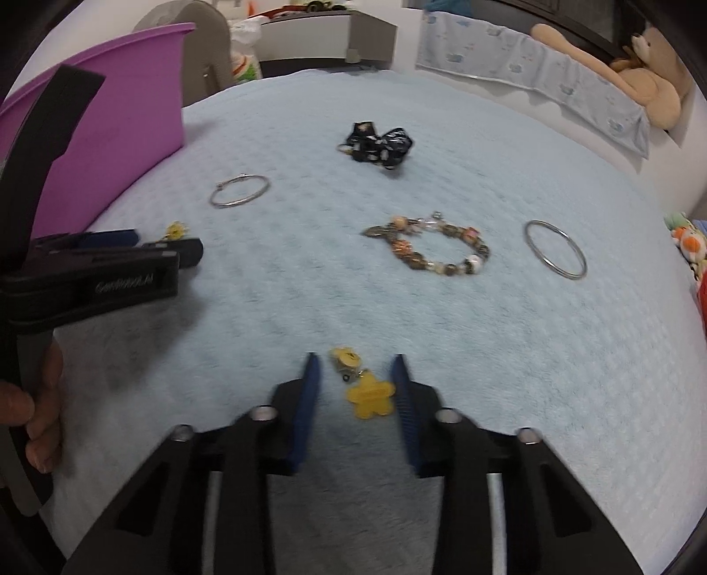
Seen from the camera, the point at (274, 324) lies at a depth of 0.127 meters.
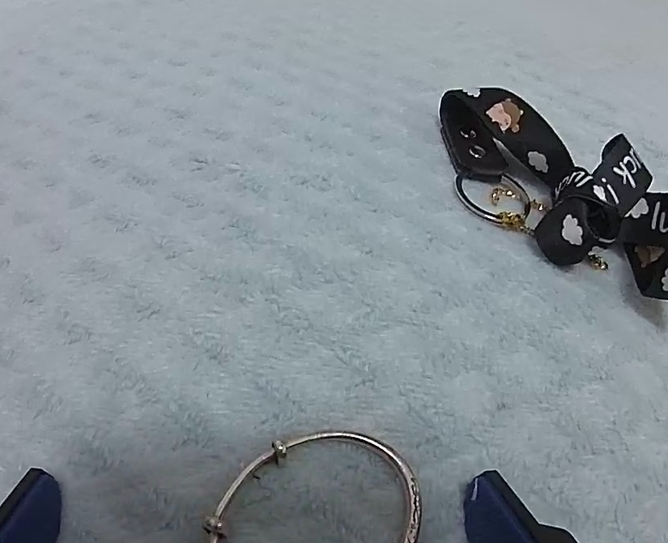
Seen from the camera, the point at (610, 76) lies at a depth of 0.284 meters.
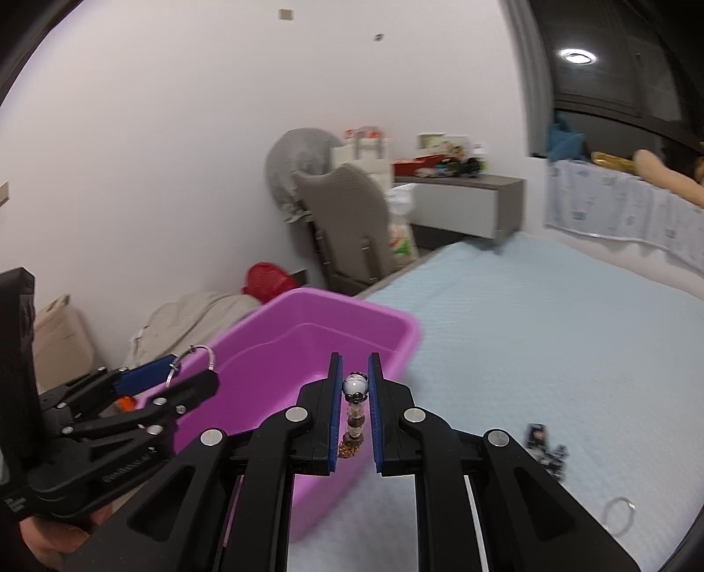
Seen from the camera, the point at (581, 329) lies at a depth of 0.498 meters.
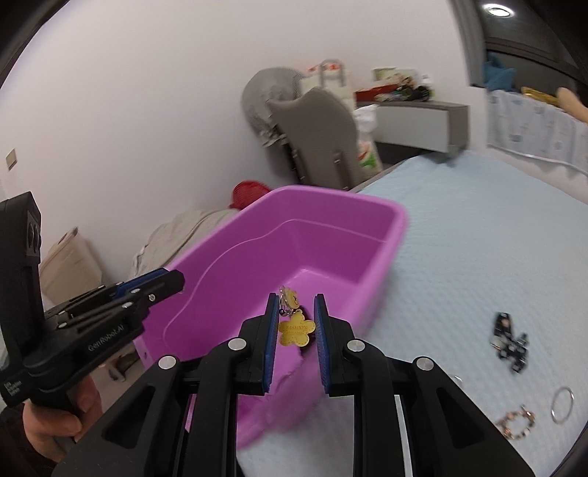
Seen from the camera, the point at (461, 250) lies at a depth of 0.412 meters.
